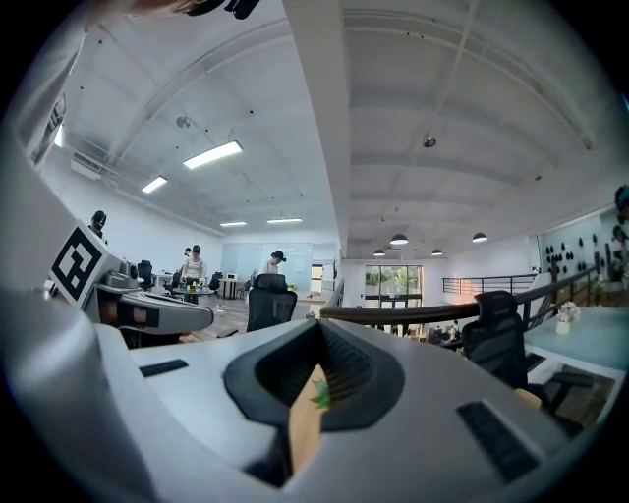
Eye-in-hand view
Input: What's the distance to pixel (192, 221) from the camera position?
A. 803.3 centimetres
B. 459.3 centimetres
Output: B
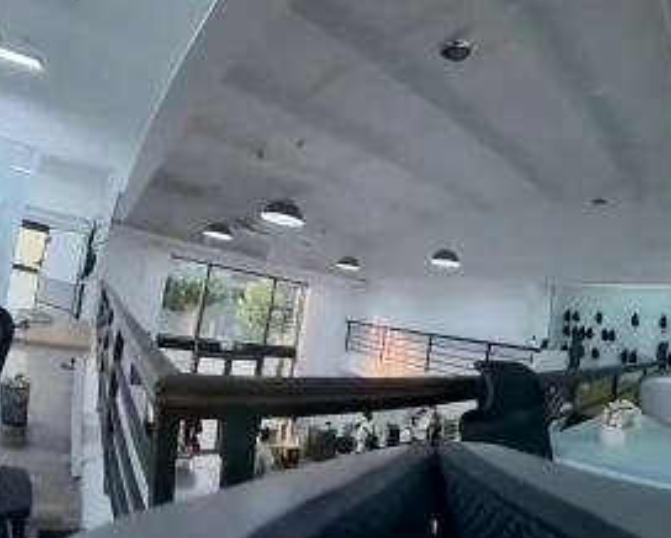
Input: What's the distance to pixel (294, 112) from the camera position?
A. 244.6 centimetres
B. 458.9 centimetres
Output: B
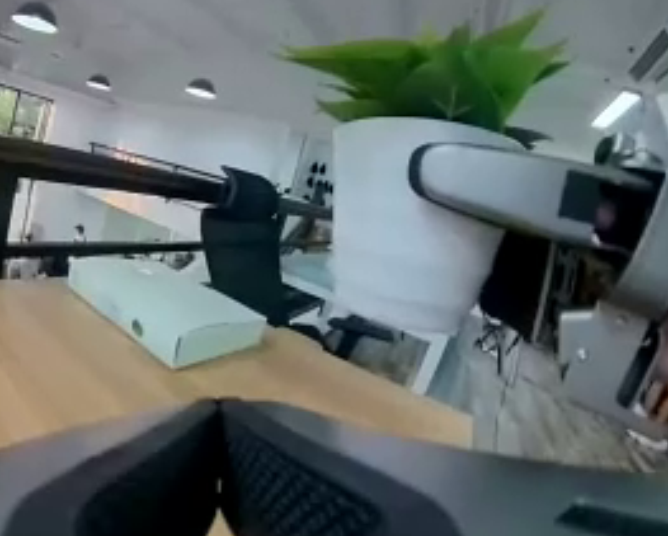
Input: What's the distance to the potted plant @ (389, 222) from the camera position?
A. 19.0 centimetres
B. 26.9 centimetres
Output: A
